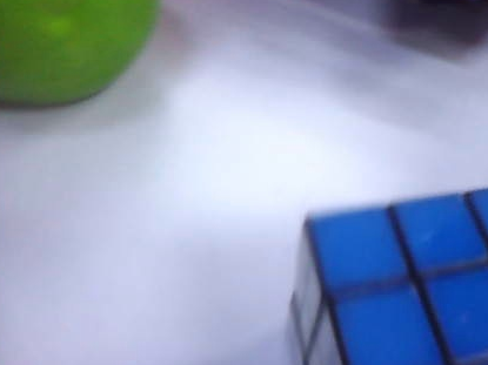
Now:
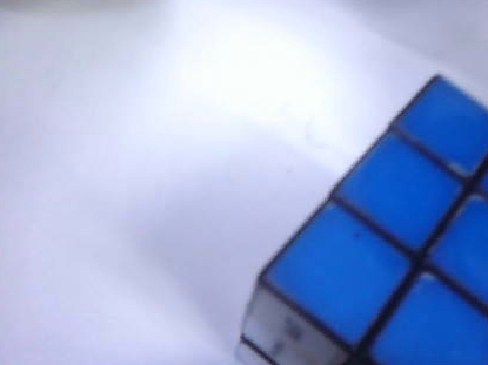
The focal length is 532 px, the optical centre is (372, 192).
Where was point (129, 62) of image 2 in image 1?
[143, 169]
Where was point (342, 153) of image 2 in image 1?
hidden
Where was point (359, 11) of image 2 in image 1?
[342, 95]
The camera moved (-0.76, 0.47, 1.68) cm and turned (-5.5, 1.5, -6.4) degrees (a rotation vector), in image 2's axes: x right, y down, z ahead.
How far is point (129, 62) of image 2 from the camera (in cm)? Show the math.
Same point in image 1: (143, 169)
Lens distortion: small
With the camera's turn undone = (143, 169) rotated by (5.5, -1.5, 6.4) degrees = (131, 90)
Parallax in y = 90 − 62 = 28 px
Pixels from centre = 90 − 192 = -102 px
Depth = (focal length × move down − pixels from centre × move ahead) / parallax = (532 × 0.47 − (-102) × 1.68) / 28 = (250.04 − (-171.36)) / 28 = 421.4 / 28 = 15.0 cm
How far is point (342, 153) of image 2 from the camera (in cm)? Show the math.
Same point in image 1: hidden, so can't triangulate
Estimated depth ≈ 16.5 cm
